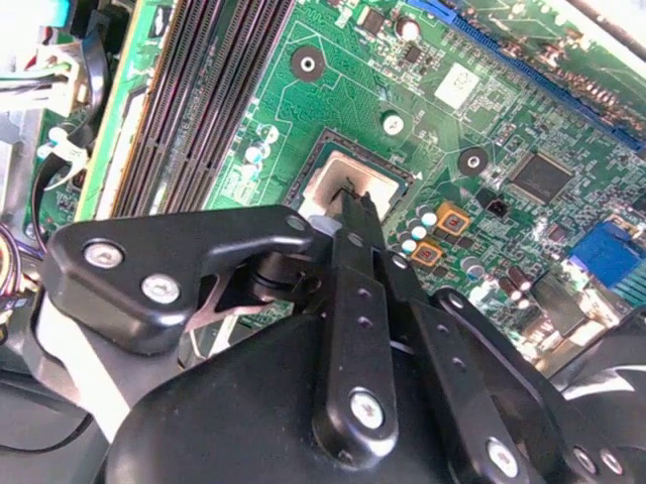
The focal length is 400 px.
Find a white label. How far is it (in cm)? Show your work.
Pixel: (460, 81)
Endpoints: (445, 78), (468, 94)
Apparent size = √((468 − 445)² + (94 − 78)²) = 28 px
Physical size ≈ 1.1 cm
Depth = focal length × physical size ÷ apparent size = 400 × 1.1 ÷ 28 = 15.7 cm
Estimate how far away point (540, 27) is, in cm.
8.6
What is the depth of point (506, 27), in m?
0.103
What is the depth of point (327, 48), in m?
0.140
